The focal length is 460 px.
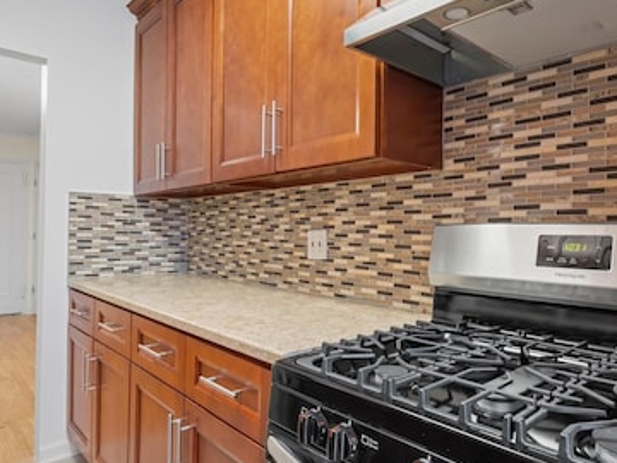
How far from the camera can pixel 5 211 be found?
596 cm

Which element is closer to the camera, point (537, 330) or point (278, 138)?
point (537, 330)

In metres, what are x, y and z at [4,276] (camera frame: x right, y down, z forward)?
(-3.82, 0.58, 5.97)

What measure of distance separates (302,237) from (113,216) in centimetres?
119

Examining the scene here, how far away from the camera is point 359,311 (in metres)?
1.48

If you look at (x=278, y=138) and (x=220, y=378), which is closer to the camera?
(x=220, y=378)

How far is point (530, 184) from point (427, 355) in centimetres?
57

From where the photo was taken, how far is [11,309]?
6.06 meters

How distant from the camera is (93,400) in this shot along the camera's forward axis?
198 centimetres

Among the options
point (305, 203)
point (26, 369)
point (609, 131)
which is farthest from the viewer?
point (26, 369)

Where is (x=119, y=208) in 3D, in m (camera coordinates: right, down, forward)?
(-1.01, -0.12, 2.53)

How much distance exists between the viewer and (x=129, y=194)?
2.57m

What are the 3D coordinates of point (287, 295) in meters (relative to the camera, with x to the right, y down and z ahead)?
(-0.08, 0.25, 1.82)

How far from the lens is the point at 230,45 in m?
1.78

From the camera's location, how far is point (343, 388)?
0.77 meters

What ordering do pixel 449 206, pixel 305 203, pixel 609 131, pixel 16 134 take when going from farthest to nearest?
pixel 16 134, pixel 305 203, pixel 449 206, pixel 609 131

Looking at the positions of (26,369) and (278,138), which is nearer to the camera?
(278,138)

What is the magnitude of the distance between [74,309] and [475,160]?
197cm

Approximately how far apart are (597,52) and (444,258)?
2.01 feet

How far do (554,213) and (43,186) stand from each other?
225 centimetres

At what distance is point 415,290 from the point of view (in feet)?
4.71

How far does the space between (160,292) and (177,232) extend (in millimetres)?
892

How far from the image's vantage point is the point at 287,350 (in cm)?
99
